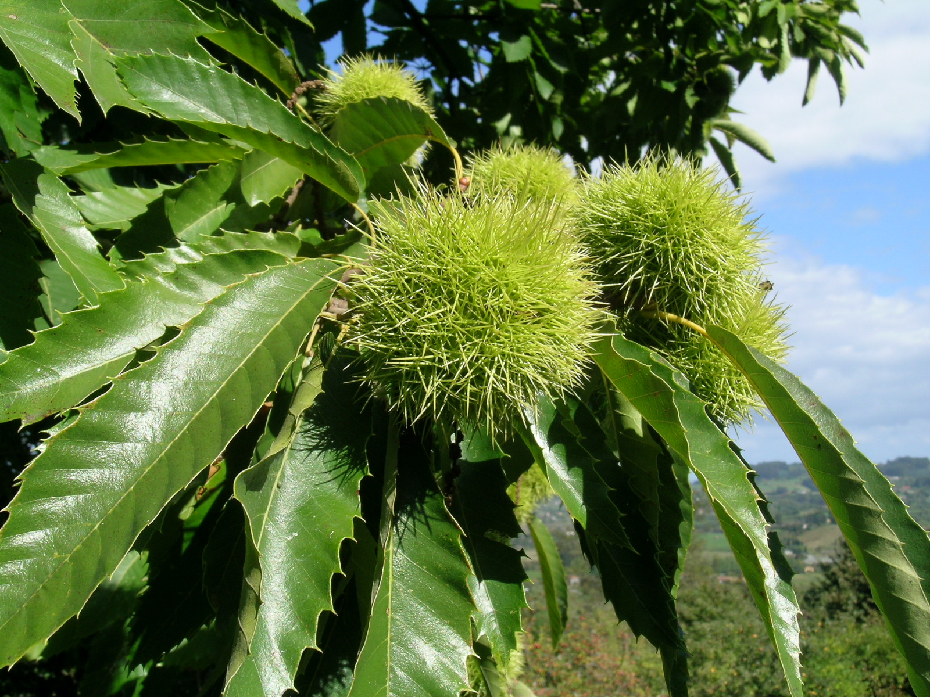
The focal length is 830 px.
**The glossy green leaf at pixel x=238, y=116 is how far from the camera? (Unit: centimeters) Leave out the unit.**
29.2

